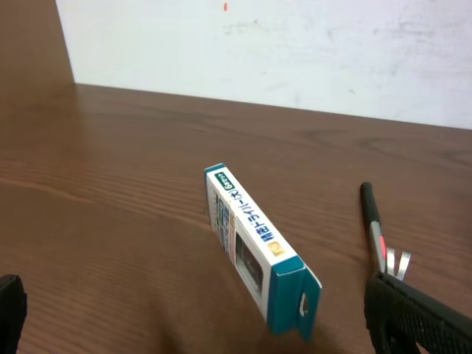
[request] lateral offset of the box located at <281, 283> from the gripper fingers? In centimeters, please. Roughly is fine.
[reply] right: 5 centimeters
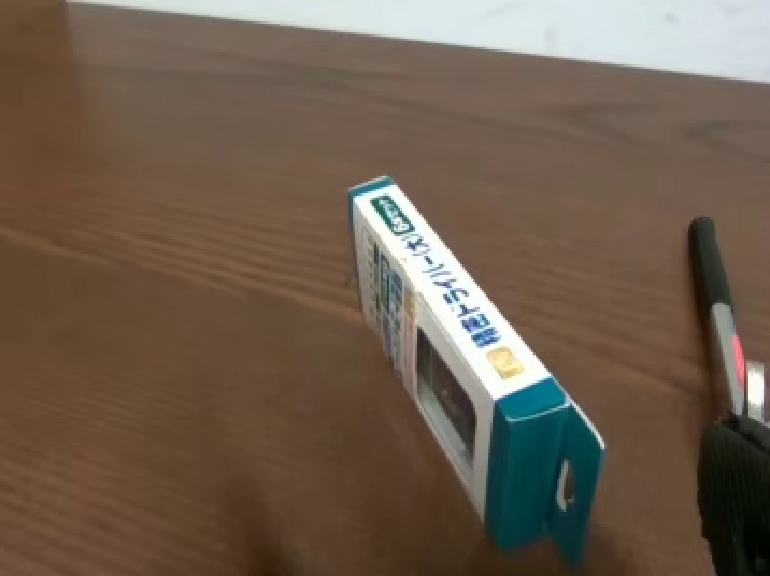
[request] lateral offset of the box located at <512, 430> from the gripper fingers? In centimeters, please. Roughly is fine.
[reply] right: 5 centimeters
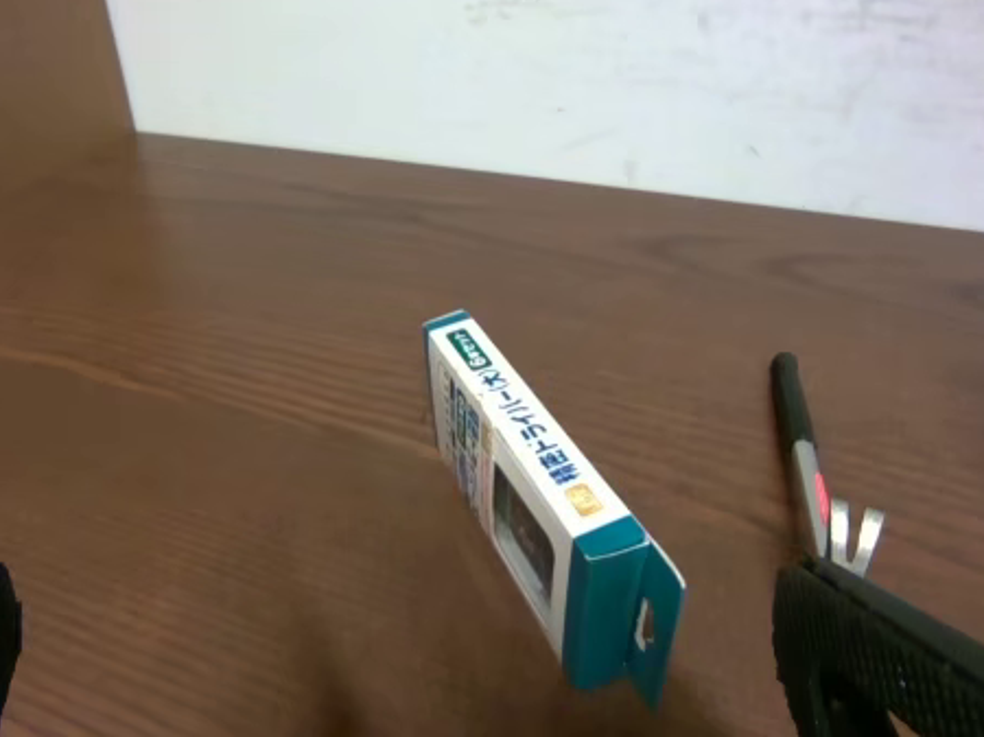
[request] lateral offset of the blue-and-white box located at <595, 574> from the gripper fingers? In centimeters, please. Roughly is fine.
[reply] right: 5 centimeters
